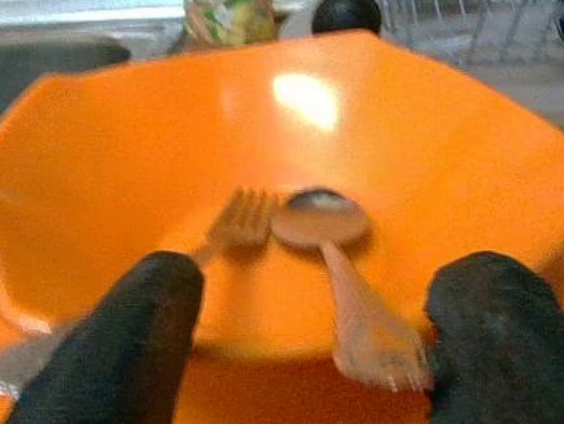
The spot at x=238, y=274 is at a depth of 209mm.
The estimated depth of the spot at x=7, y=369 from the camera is 81mm.
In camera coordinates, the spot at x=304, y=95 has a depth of 257mm.
